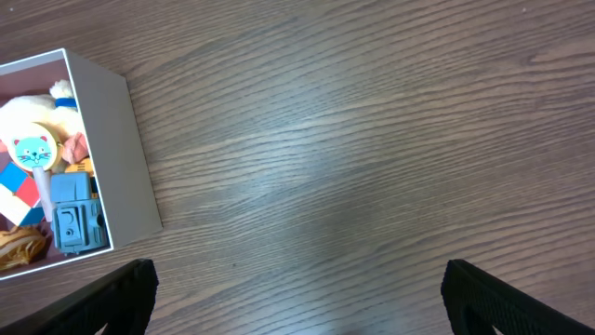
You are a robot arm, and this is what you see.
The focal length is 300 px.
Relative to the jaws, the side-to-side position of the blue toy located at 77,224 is twenty-one centimetres to the left.
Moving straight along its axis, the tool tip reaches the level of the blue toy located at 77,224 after seventeen centimetres.
